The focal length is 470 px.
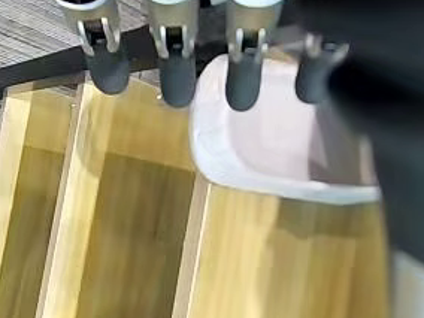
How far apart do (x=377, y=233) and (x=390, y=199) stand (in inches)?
16.22

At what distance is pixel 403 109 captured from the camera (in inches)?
2.02

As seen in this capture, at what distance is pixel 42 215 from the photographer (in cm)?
60.3

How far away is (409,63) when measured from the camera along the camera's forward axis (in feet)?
0.162

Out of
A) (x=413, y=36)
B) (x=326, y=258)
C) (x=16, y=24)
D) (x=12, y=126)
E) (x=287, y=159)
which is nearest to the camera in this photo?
(x=413, y=36)

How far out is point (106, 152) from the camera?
45.7 cm

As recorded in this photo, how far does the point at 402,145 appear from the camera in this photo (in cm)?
5.2

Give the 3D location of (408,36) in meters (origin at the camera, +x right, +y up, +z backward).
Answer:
(0.020, 0.013, -0.048)

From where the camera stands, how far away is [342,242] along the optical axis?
17.93 inches

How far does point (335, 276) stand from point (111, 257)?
0.222 m

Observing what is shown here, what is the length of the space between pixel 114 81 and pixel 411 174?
13.9 centimetres

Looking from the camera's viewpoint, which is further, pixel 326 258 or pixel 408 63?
pixel 326 258

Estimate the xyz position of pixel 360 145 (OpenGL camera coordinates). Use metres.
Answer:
(0.124, 0.011, -0.382)

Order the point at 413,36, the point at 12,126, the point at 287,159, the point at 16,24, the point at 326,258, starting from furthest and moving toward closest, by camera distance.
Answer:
1. the point at 16,24
2. the point at 12,126
3. the point at 326,258
4. the point at 287,159
5. the point at 413,36

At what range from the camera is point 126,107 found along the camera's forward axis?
0.462 metres

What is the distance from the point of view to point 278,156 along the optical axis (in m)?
0.340

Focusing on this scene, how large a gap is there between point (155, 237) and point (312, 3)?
1.466 feet

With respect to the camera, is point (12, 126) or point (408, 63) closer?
point (408, 63)

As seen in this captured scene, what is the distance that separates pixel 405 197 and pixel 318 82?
88 millimetres

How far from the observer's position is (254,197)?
364mm

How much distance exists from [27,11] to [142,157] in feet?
1.162

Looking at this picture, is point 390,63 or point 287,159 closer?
point 390,63

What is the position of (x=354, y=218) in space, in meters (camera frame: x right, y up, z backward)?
(0.146, -0.062, -0.466)
